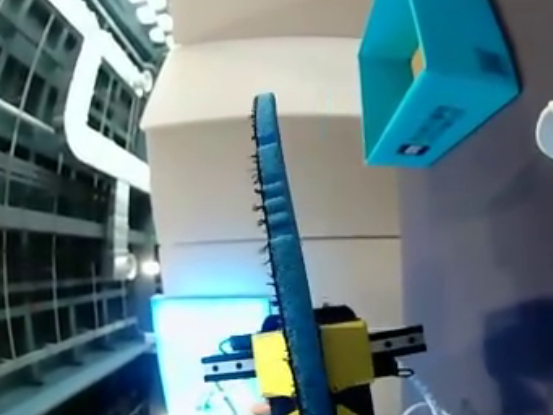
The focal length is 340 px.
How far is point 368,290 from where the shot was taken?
187.6 centimetres

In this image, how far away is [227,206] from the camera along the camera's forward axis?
75.33 inches

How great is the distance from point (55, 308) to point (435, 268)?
674.0 cm

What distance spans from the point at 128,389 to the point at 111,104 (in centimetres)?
617.0

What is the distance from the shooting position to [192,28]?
6.494ft

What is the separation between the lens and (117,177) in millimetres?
6523

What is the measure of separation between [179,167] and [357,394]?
71.00 inches

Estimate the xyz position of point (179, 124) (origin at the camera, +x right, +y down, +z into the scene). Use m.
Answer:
(-0.519, -0.458, 1.746)

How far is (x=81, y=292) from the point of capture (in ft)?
20.033

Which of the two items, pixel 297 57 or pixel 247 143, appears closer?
pixel 247 143

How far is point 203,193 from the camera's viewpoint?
6.215 feet

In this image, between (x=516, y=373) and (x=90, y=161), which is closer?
(x=516, y=373)

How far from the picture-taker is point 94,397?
5.457 metres

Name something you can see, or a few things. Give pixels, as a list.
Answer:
- insole [284, 256]

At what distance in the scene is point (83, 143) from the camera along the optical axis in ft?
16.689

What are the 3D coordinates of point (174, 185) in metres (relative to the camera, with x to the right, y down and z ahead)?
(-0.578, -0.140, 1.887)

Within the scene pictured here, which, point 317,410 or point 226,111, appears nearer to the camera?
point 317,410

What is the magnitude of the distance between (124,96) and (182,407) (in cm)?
649.6
